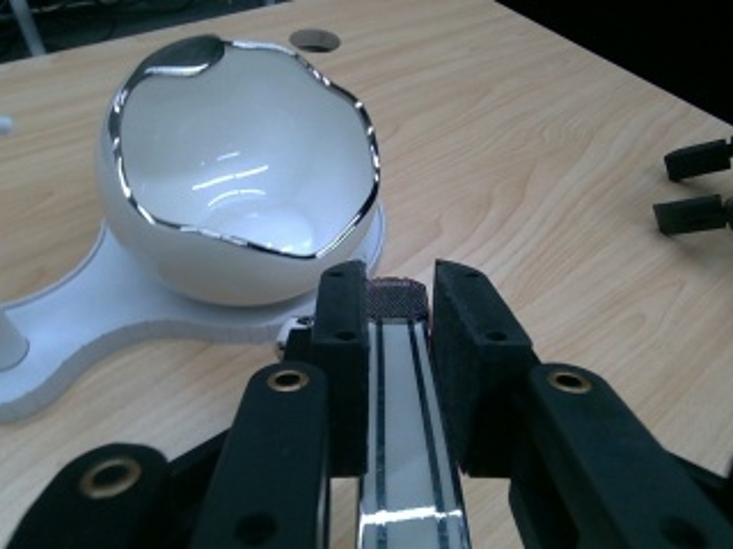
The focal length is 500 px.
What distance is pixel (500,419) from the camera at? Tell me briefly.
Somewhere near 3.1 inches.
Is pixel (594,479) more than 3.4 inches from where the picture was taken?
No
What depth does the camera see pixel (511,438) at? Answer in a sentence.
The camera is 3.1 inches from pixel (511,438).
